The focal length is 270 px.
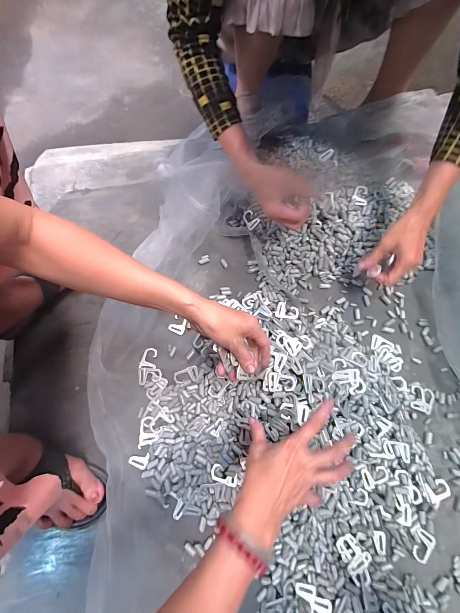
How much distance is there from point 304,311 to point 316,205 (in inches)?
8.14

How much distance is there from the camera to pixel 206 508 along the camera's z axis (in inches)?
16.67

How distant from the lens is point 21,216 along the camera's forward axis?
267mm

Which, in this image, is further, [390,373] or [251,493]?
[390,373]

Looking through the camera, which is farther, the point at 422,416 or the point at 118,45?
the point at 118,45

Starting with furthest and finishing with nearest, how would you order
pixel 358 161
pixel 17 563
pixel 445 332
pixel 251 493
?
1. pixel 358 161
2. pixel 445 332
3. pixel 17 563
4. pixel 251 493

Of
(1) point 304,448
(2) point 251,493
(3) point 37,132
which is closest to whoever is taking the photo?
(2) point 251,493

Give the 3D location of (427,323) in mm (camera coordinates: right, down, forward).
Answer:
(379, 32, 517)

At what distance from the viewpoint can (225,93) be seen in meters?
0.41

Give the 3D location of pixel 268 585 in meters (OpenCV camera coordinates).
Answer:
(0.056, 0.407, 0.393)

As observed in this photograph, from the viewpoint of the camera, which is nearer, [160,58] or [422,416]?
[422,416]

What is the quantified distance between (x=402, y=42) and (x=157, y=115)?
0.66 m

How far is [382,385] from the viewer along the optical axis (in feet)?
1.51

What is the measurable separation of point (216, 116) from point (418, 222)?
13.88 inches

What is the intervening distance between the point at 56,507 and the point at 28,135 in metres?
0.96

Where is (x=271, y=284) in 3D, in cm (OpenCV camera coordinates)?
(8.4, -4.3, 53.8)

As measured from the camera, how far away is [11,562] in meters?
0.40

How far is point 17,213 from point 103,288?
0.356ft

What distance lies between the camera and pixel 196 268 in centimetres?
54.7

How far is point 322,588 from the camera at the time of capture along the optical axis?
38.5cm

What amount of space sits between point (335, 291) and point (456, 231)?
0.908 feet

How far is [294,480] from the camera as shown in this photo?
0.988 feet

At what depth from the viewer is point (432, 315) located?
523 mm
